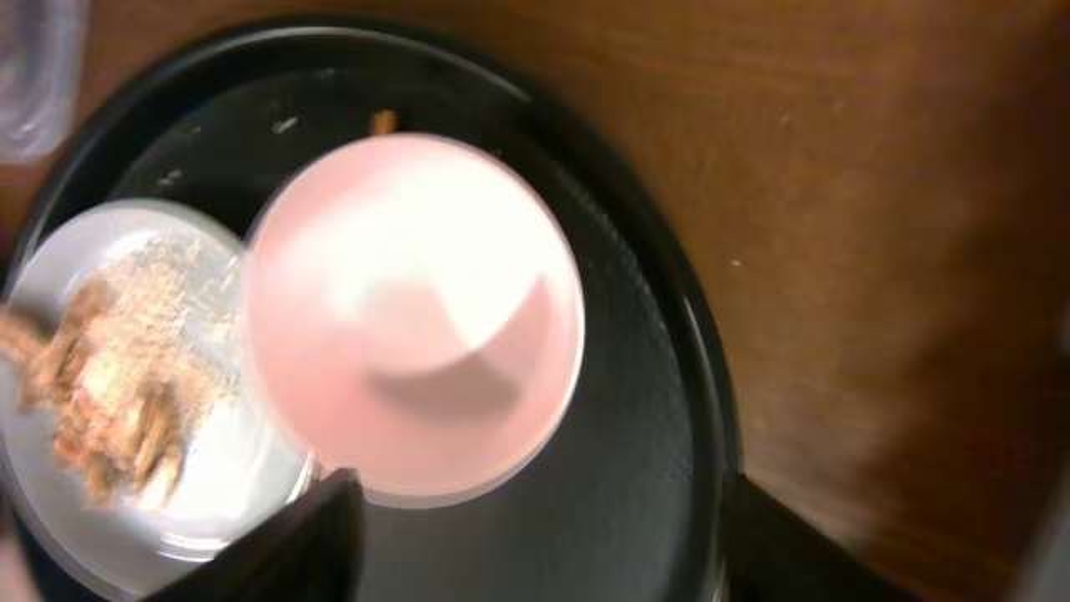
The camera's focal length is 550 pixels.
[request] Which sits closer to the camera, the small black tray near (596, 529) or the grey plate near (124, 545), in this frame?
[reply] The small black tray.
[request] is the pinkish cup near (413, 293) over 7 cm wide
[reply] Yes.
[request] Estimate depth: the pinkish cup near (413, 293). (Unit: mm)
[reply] Approx. 227 mm.
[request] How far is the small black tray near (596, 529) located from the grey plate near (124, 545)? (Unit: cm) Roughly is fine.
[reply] Approx. 25 cm.
